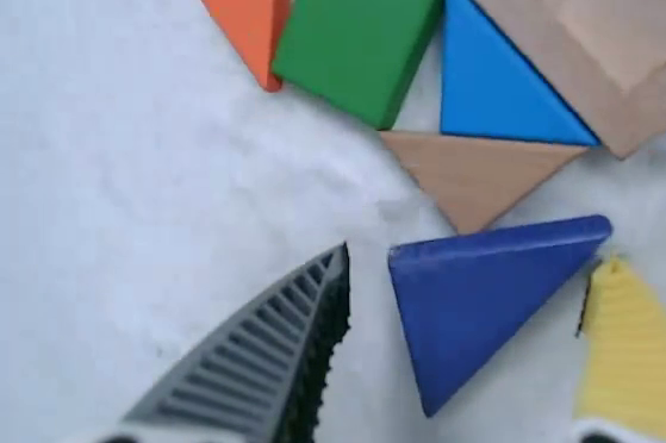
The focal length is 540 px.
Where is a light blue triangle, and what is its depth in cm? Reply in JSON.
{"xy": [500, 80], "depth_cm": 11.5}
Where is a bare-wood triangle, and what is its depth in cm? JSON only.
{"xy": [477, 175], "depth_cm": 11.9}
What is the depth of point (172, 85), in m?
0.159
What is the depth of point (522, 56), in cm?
11.4
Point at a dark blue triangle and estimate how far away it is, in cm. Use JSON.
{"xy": [477, 300], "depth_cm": 11.6}
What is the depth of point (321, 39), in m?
0.128
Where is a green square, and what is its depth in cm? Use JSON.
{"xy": [359, 31], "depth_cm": 12.5}
